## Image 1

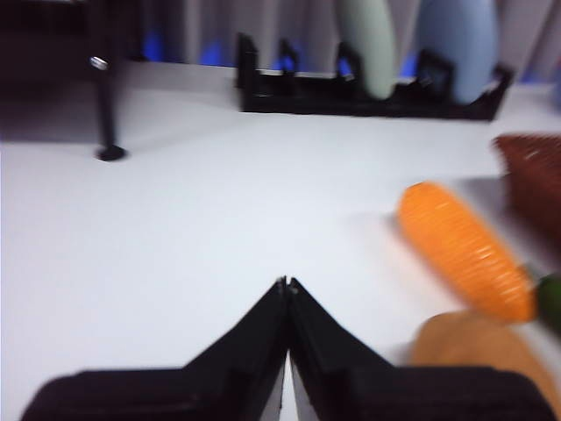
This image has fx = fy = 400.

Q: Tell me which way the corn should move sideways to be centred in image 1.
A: left
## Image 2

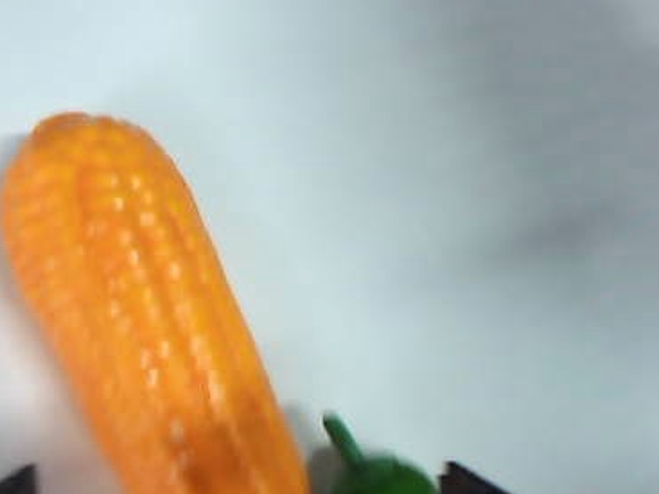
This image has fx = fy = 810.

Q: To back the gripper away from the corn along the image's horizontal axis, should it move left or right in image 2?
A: right
